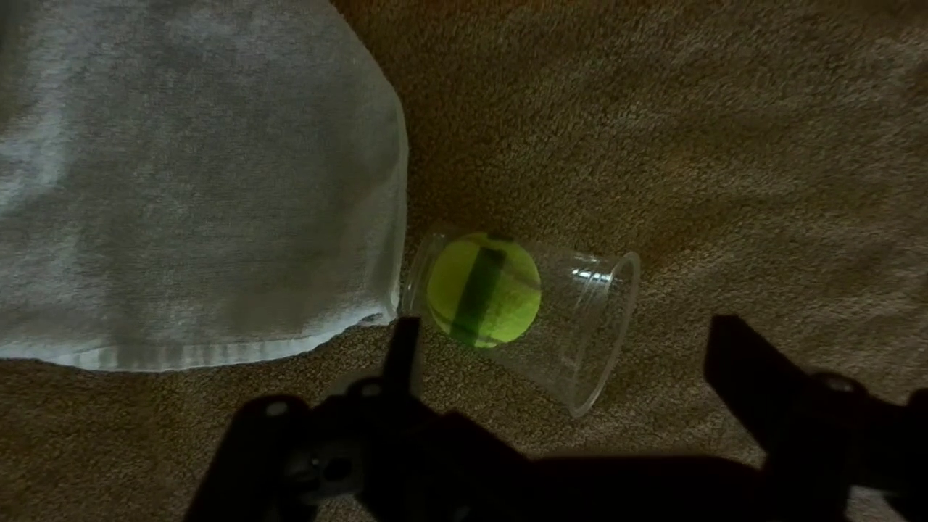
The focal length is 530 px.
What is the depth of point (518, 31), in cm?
30.3
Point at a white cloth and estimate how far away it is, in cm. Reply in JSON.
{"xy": [204, 131], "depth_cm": 29.9}
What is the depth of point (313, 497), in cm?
11.1
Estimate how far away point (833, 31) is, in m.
0.314
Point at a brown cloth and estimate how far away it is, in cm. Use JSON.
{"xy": [694, 133], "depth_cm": 32.1}
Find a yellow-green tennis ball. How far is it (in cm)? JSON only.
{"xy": [484, 280], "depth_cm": 27.3}
